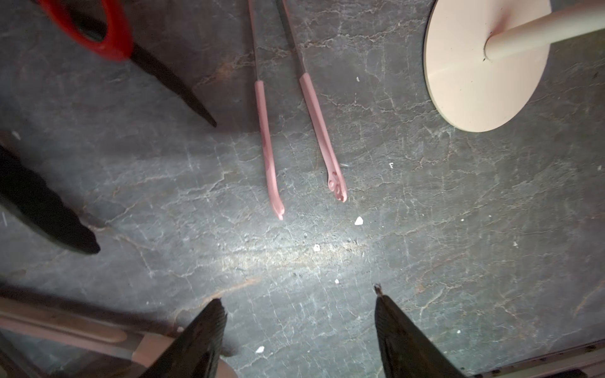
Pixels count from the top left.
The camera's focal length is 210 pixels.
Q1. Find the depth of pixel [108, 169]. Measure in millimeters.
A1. approximately 157 millimeters

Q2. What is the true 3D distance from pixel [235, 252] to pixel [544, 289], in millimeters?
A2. approximately 419 millimeters

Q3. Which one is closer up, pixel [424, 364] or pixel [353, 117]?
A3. pixel [424, 364]

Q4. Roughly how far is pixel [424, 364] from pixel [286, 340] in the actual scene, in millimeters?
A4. approximately 198 millimeters

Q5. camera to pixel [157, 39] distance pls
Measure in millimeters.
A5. approximately 146 millimeters

